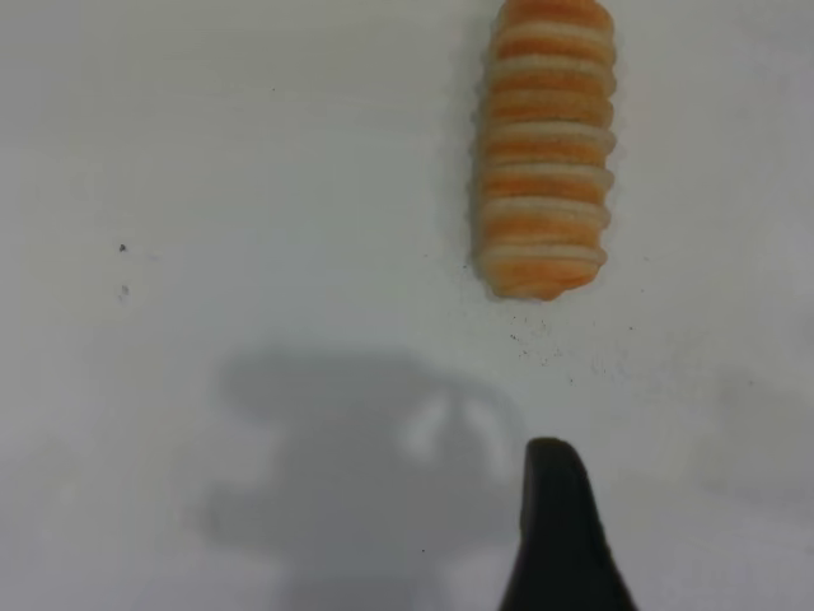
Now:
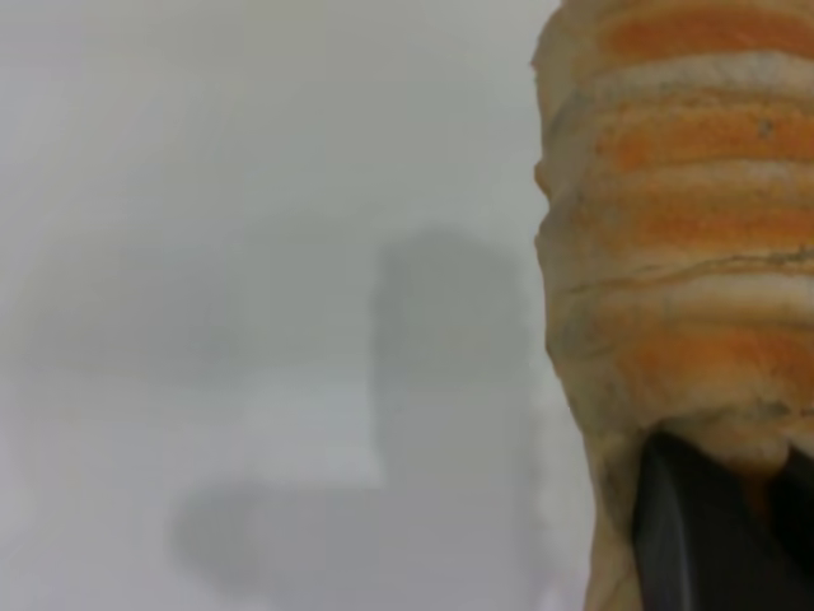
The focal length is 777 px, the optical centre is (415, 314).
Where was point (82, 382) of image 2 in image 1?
[256, 24]
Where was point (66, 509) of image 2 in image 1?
[256, 104]
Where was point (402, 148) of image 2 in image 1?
out of view
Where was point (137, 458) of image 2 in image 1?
[297, 75]
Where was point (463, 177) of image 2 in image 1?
out of view
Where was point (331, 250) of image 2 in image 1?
out of view
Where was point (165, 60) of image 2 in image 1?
out of view
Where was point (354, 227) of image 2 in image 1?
out of view
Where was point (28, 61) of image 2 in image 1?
out of view
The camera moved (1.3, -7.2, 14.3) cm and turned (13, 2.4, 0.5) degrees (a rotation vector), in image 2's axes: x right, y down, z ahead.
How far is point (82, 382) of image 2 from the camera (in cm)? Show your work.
Same point in image 1: (256, 24)
Lens distortion: small
With the camera's turn undone = (256, 24) rotated by (-13, -2.4, -0.5) degrees = (230, 212)
Disparity in y = 212 - 382 = -170 px
Pixels from centre = 212 - 314 = -102 px
Depth = (focal length · move down - pixels from centre · move ahead) / disparity = (777 · (-7.2) - (-102) · 14.3) / (-170) = (-5594.4 - (-1458.6)) / (-170) = -4135.8 / (-170) = 24.3 cm
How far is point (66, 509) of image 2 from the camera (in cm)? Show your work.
Same point in image 1: (256, 104)
Lens distortion: small
With the camera's turn undone = (256, 104) rotated by (-13, -2.4, -0.5) degrees = (227, 286)
Disparity in y = 286 - 509 = -223 px
Pixels from centre = 286 - 314 = -28 px
Depth = (focal length · move down - pixels from centre · move ahead) / disparity = (777 · (-7.2) - (-28) · 14.3) / (-223) = (-5594.4 - (-400.4)) / (-223) = -5194 / (-223) = 23.3 cm
